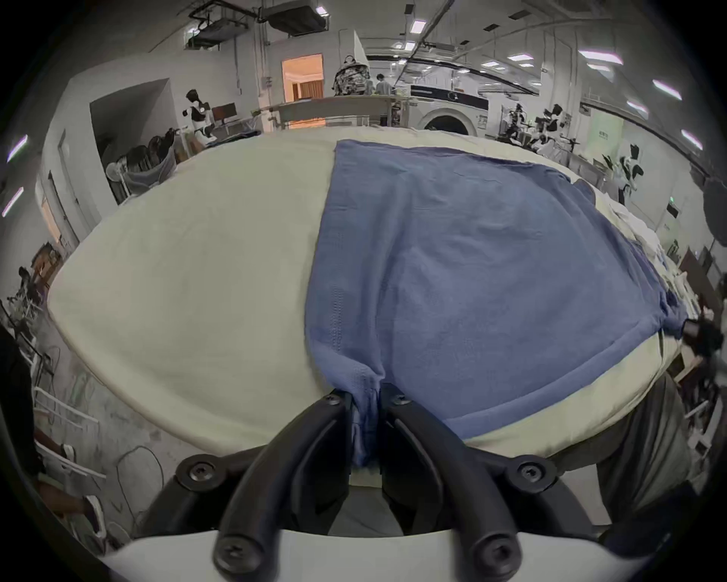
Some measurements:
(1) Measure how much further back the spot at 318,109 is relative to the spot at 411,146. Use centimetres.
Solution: 55.0
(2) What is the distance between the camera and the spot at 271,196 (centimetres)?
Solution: 23.2
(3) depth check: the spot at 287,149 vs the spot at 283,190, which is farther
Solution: spot at 287,149
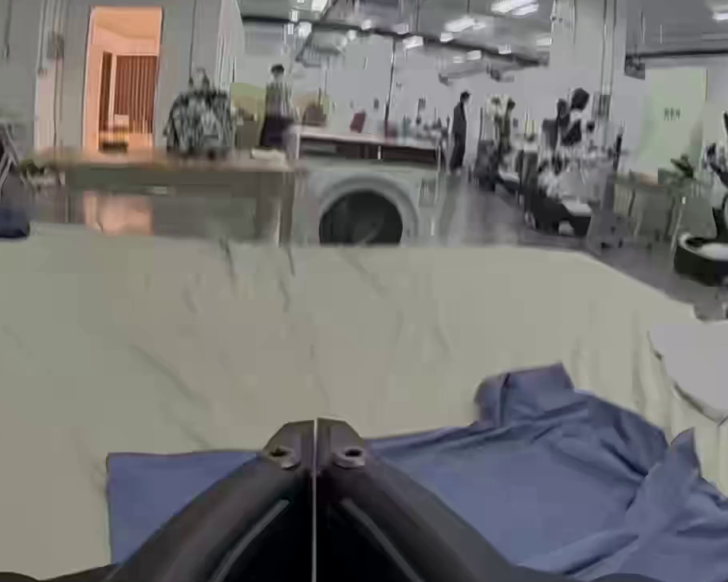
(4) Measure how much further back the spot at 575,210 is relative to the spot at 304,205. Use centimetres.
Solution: 264.8
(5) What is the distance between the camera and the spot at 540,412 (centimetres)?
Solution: 58.2
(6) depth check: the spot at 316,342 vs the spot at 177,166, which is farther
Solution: spot at 177,166
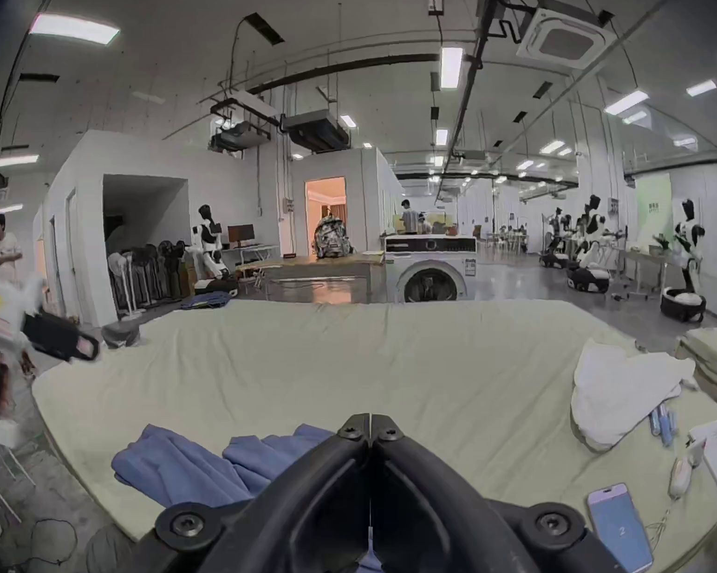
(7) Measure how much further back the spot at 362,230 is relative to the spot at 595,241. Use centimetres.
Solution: 366.4
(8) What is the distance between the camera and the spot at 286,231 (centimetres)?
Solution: 659.2
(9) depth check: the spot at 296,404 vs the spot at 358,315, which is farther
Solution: spot at 358,315
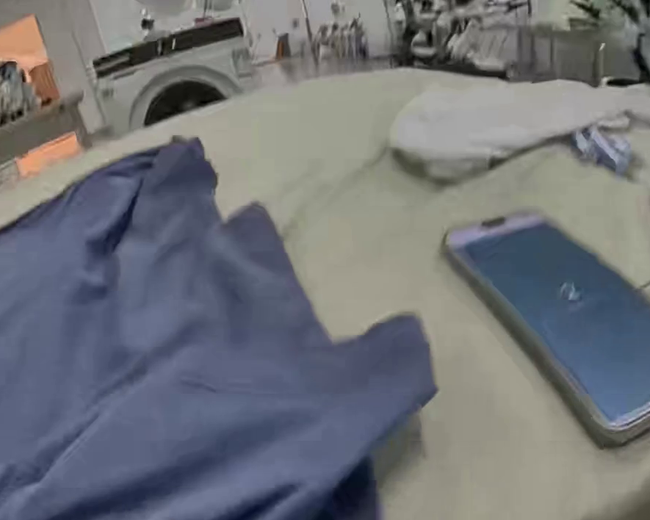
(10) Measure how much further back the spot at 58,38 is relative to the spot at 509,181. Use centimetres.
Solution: 447.7
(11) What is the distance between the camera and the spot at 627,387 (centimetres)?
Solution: 13.0
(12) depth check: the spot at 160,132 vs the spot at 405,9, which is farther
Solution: spot at 405,9
